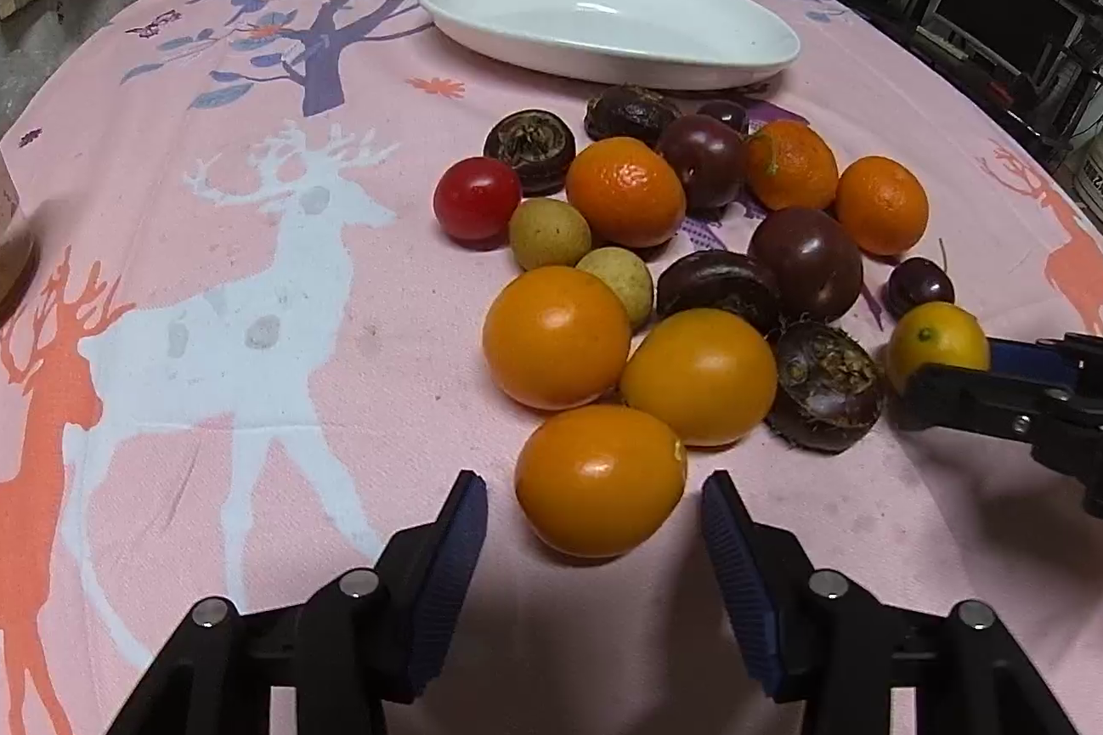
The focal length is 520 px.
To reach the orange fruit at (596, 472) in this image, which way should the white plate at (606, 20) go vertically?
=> down
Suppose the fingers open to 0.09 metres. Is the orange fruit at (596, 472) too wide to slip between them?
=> no
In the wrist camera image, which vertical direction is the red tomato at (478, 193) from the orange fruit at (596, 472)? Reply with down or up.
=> up
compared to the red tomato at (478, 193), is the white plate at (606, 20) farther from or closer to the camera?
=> farther
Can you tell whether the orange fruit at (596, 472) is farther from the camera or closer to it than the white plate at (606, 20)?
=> closer
